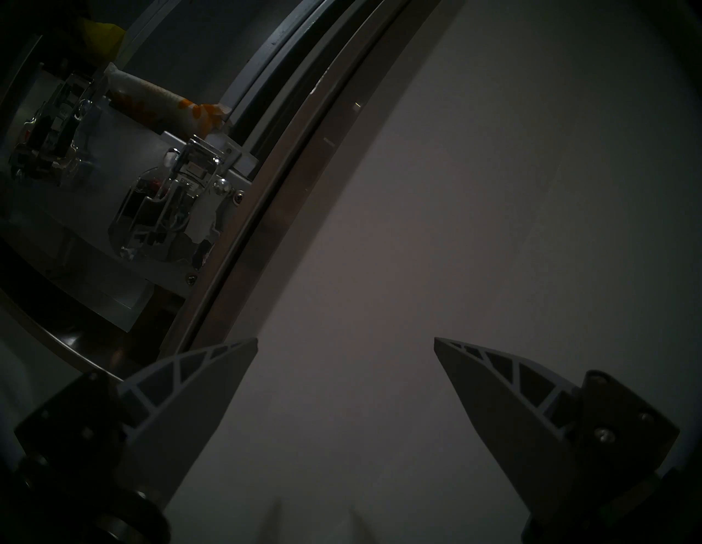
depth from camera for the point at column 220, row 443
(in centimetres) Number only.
25.5
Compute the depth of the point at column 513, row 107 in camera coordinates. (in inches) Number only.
11.2
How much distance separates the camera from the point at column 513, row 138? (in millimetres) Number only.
289
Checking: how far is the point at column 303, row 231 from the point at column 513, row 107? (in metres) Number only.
0.292
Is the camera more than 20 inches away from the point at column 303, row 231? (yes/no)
no
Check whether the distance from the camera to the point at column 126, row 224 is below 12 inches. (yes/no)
yes
